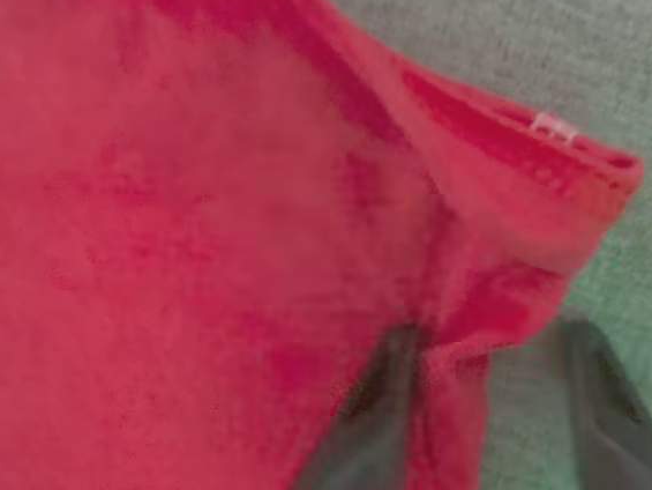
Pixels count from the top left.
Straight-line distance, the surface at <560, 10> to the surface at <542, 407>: 6 cm.
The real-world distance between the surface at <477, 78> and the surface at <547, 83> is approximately 1 cm.
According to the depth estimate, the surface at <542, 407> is 8 cm from the camera.
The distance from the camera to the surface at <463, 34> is 8 cm.
